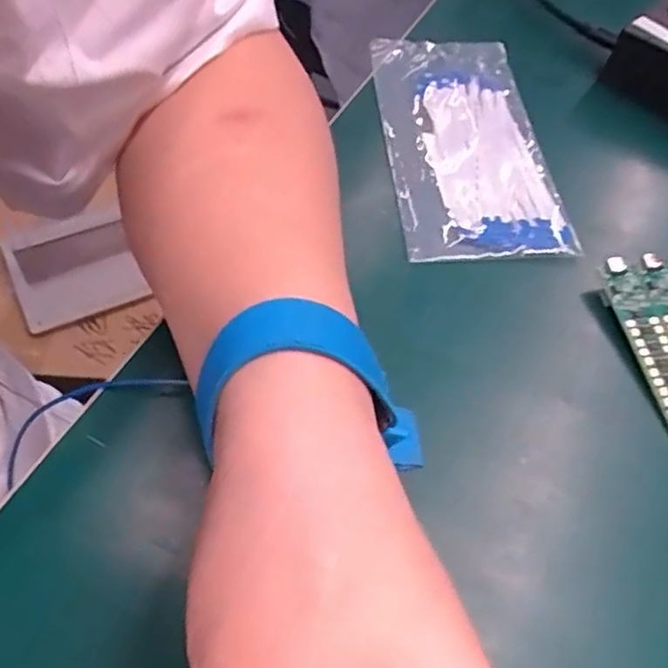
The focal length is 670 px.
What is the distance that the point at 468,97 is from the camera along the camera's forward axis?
35.9 cm

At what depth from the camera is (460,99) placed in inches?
14.12

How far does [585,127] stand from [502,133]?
0.255 ft

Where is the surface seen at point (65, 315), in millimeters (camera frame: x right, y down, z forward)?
(-283, -20, 706)

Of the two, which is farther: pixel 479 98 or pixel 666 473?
pixel 479 98

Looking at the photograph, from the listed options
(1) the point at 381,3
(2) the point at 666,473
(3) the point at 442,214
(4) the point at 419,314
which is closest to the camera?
(2) the point at 666,473

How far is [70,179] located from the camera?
0.250m

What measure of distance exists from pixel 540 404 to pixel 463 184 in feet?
0.384

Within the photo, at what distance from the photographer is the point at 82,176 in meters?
0.251

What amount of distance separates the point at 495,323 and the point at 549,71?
22.6 cm

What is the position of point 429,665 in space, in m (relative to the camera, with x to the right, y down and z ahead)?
(0.017, 0.060, 0.122)

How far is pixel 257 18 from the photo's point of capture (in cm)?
28.8

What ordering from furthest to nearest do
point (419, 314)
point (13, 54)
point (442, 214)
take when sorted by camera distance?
point (442, 214) → point (419, 314) → point (13, 54)

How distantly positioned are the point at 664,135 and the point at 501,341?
0.188 meters

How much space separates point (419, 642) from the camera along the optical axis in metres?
0.124

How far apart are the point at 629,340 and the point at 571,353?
23 mm

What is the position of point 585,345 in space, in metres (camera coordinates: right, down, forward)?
(0.106, 0.005, 0.282)

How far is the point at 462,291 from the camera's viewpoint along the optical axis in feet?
0.944

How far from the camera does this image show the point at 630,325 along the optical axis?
275 mm

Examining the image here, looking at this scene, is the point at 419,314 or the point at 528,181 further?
the point at 528,181

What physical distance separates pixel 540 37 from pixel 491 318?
0.335 metres

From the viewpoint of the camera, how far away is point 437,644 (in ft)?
0.407

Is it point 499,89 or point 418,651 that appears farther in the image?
point 499,89
